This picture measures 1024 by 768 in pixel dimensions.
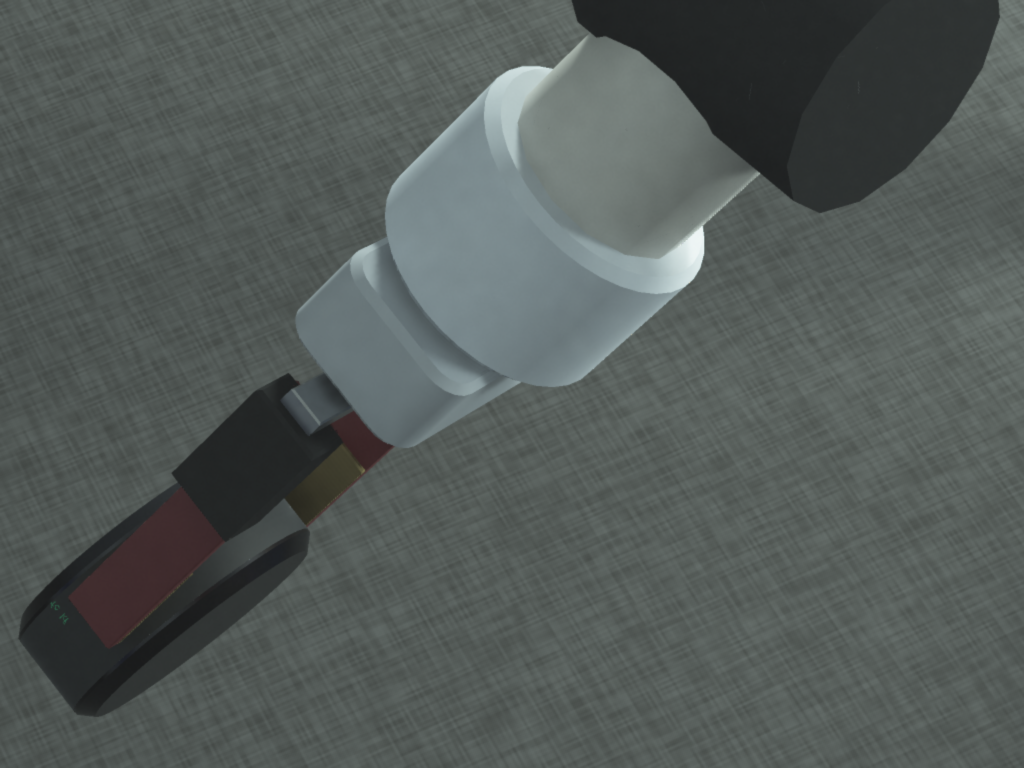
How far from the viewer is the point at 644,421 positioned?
50.84 inches

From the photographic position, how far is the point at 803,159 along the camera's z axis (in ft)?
2.580

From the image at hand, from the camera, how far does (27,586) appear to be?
125.0cm

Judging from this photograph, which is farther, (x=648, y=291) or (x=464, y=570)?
(x=464, y=570)

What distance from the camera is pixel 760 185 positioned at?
4.464ft

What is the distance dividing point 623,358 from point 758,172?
0.478 m

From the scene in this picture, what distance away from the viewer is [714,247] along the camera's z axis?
134.2 cm

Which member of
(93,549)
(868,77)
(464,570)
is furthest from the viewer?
(464,570)

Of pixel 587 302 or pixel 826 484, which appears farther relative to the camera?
pixel 826 484

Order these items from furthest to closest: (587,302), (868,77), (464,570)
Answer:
1. (464,570)
2. (587,302)
3. (868,77)

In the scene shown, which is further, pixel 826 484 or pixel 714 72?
pixel 826 484

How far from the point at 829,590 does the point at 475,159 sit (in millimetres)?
447

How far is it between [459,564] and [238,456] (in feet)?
1.300

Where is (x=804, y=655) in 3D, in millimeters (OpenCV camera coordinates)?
(107, 99, 1228)

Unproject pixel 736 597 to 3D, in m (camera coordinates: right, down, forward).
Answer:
(0.083, 0.079, 1.243)

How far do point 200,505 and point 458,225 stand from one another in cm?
10.4

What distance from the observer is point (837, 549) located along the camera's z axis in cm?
125.5

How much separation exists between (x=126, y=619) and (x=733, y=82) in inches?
9.60

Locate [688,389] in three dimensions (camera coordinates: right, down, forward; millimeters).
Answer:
(68, 2, 1300)

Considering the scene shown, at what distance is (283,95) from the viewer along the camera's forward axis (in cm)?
139.2

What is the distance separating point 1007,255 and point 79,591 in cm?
53.4

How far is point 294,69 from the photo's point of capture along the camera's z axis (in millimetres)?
1401

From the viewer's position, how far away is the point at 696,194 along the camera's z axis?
825 mm
